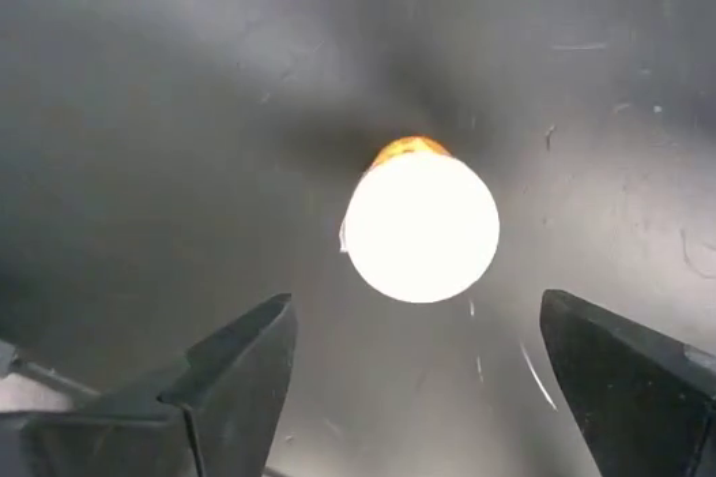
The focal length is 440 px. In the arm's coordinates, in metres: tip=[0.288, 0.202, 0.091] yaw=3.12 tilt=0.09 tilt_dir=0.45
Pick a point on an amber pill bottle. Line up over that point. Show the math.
Amber pill bottle: pixel (422, 225)
Going straight down, the gripper lands at: (429, 273)
Gap right in the picture ≈ -0.002 m
Gap up in the picture ≈ 0.015 m
Picture right, in the arm's axes = (cos(yaw), sin(yaw)) = (cos(3.12), sin(3.12)) = (-1.000, 0.022)
Picture up, in the arm's axes = (-sin(yaw), cos(yaw)) = (-0.022, -1.000)
Move = gap right × picture right + gap up × picture up = -0.002 × (-1.000, 0.022) + 0.015 × (-0.022, -1.000) = (0.002, -0.015) m
New position = tip + move = (0.288, 0.202) + (0.002, -0.015) = (0.290, 0.187) m
Length of the move = √(0.002² + (-0.015)²) = 0.015 m
Lined up before moving (within 0.02 m)? 0.015 < 0.02, so yes
